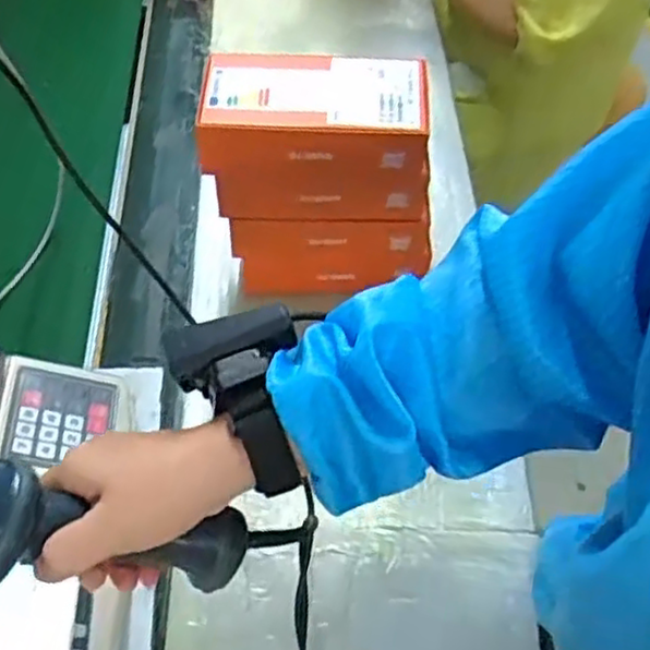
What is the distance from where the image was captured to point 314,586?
24.19 inches

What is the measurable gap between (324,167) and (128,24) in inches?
27.91

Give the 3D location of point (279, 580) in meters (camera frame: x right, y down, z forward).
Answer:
(-0.038, 0.205, 0.620)

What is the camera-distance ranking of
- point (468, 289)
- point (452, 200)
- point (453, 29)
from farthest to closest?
point (453, 29) → point (452, 200) → point (468, 289)

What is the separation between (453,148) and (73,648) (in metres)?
0.618

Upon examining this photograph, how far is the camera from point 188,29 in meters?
1.036

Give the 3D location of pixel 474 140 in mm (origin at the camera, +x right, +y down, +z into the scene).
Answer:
(219, -274, 1156)

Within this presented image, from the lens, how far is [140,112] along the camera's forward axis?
37.34 inches

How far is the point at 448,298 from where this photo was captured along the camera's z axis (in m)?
0.393

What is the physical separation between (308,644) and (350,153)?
380 mm

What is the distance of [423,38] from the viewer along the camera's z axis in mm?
1064

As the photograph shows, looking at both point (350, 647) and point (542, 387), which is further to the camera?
point (350, 647)

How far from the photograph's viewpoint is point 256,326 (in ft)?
1.317

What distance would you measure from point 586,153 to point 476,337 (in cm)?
9.7

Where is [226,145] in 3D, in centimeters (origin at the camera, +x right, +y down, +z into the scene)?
(-7.9, -14.3, 59.9)

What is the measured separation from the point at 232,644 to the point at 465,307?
367 mm

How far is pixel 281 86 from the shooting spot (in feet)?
2.012

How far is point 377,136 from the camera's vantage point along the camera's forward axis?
0.596m

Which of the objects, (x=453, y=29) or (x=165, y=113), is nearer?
(x=165, y=113)

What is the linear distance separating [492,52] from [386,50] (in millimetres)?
143

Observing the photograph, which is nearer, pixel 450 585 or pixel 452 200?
pixel 450 585

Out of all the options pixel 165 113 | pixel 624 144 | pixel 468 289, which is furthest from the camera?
pixel 165 113

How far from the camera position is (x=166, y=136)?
90.5 cm
